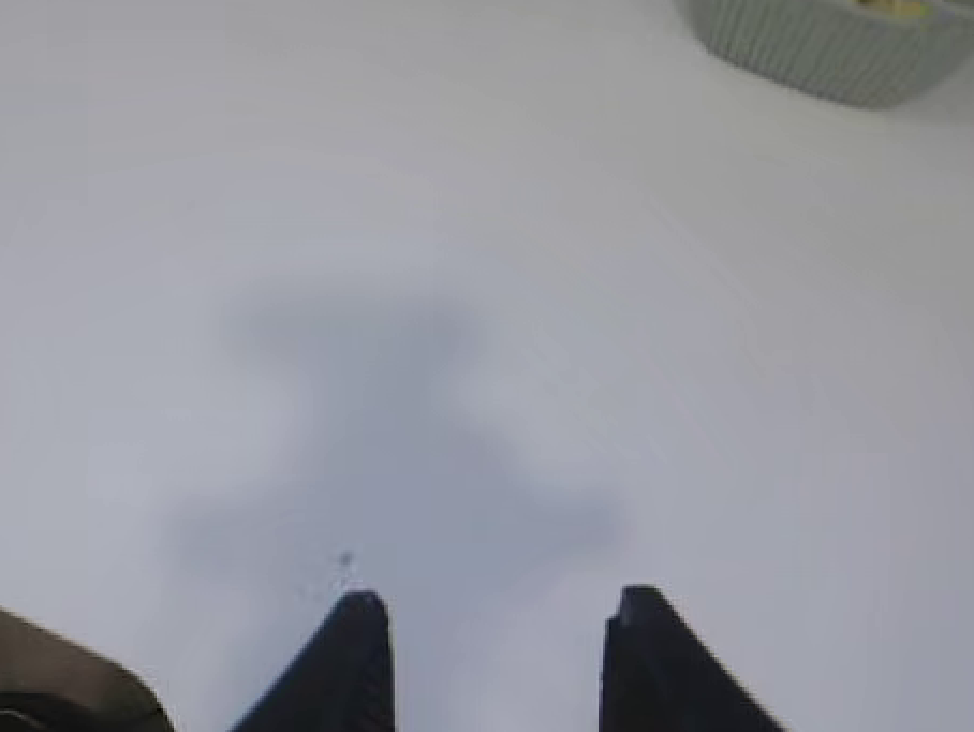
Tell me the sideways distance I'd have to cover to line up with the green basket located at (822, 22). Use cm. right by 15.1
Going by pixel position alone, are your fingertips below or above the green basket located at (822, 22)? below
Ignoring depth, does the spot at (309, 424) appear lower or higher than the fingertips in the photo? higher
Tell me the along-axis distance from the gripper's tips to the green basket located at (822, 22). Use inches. 15.1
